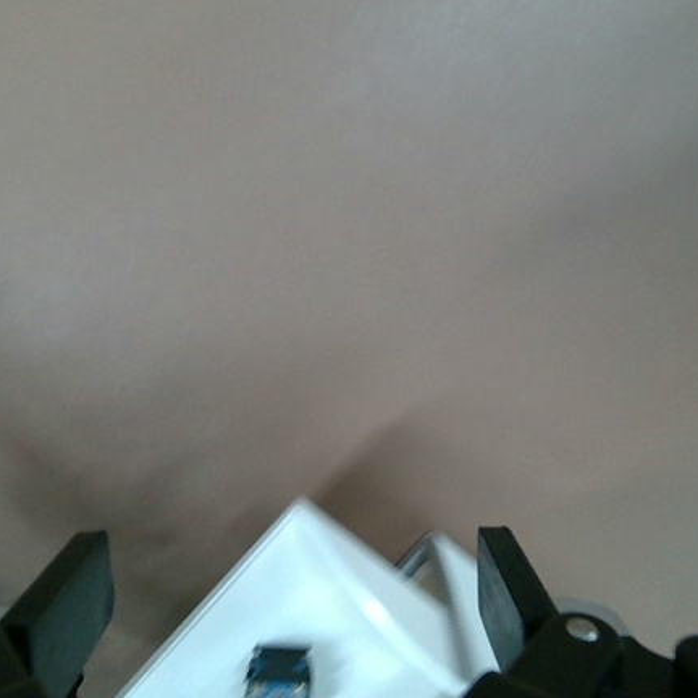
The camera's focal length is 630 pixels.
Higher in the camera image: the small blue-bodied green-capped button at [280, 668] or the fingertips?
In the camera image, the fingertips appear higher than the small blue-bodied green-capped button at [280, 668].
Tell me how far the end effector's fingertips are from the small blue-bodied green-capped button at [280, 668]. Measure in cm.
Close to 26.3 cm.
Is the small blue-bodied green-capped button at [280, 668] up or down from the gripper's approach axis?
It's down.
